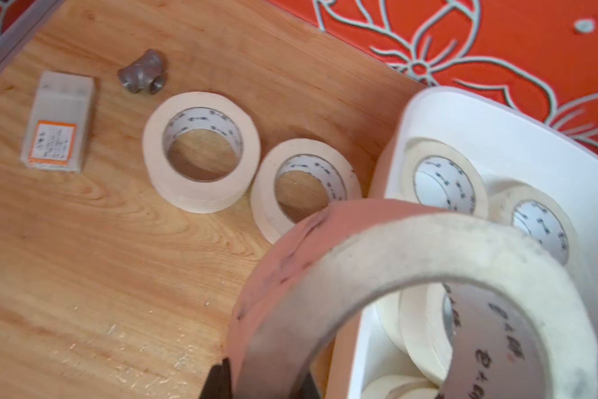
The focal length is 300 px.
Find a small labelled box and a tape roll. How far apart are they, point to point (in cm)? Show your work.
Small labelled box: pixel (55, 137), depth ≈ 29.2 cm
Tape roll: pixel (194, 110), depth ≈ 32.0 cm
Offset in the image plane ≈ 13.2 cm
Depth offset = 32.0 - 29.2 = 2.8 cm
Total distance = √(offset in the image plane² + depth offset²) = √(13.2² + 2.8²) = 13.5 cm
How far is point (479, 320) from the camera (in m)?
0.097
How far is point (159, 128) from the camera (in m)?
0.299
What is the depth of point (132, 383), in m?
0.259
